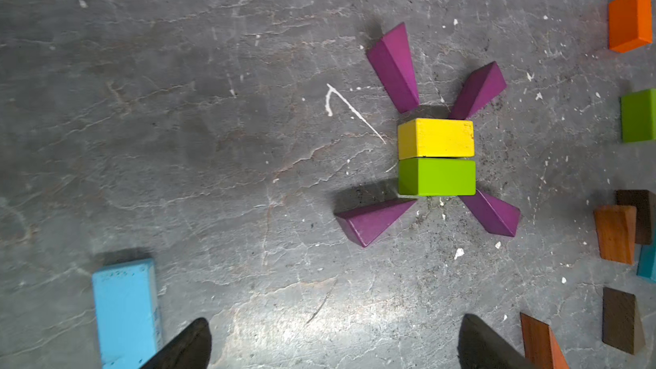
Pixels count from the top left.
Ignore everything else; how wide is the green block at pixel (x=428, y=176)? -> Around 1 inch.
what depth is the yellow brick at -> Around 9 inches.
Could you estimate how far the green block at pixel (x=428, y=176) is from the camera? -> Around 9 inches.
